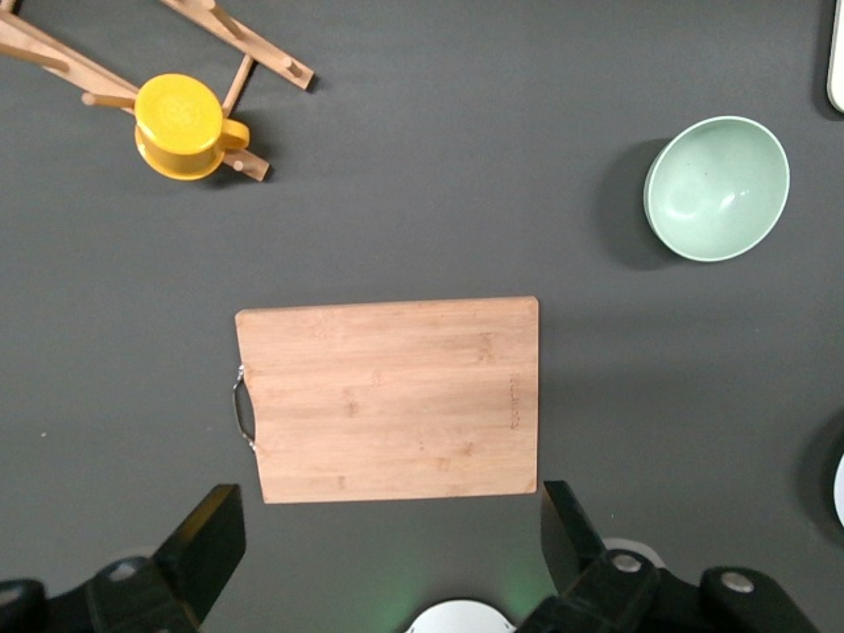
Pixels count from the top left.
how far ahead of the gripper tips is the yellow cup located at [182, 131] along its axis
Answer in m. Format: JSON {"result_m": 0.273}
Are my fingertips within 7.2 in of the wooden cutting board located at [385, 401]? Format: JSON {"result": false}
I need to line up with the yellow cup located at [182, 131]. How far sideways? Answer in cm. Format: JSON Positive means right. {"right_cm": -19.1}
